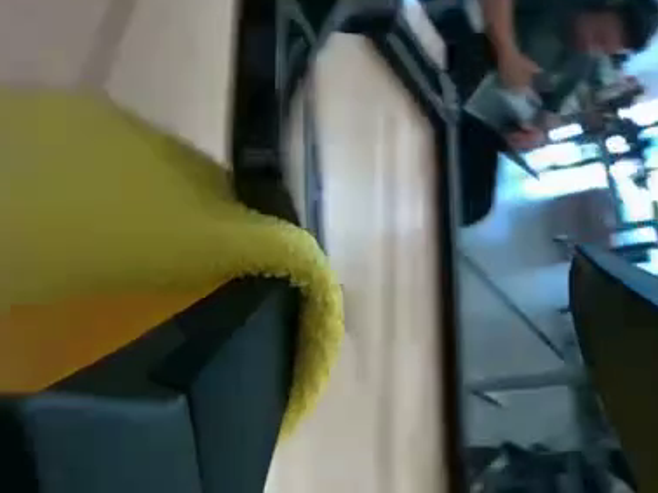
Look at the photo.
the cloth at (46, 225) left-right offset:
left: 2.8 inches
